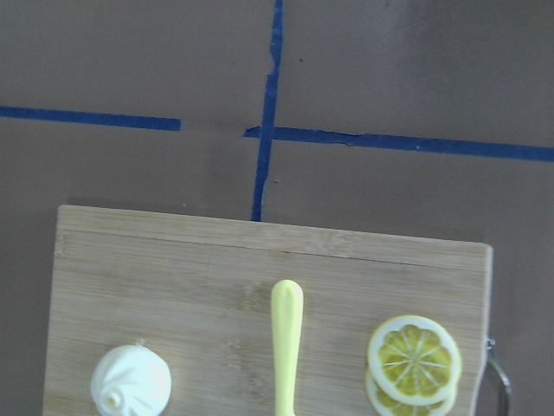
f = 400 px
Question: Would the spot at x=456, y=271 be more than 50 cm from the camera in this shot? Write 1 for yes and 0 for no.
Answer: 0

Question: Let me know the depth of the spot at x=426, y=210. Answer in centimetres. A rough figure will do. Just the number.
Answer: 29

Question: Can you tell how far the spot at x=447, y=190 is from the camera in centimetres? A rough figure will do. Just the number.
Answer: 28

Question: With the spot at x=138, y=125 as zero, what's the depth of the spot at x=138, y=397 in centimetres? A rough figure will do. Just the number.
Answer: -5

